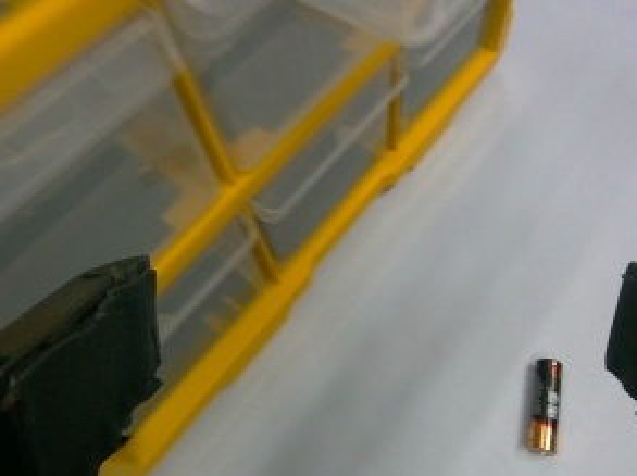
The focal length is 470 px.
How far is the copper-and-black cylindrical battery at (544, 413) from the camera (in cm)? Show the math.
Actual size ≈ 4.9 cm
Endpoints: (542, 452), (548, 359)
Apparent size = √((548 - 542)² + (452 - 359)²) = 93 px
Depth = focal length · actual size / apparent size = 470 · 4.9 / 93 = 24.8 cm
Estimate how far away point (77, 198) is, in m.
0.138
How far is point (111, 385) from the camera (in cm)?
7.5
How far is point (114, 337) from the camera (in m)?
0.076
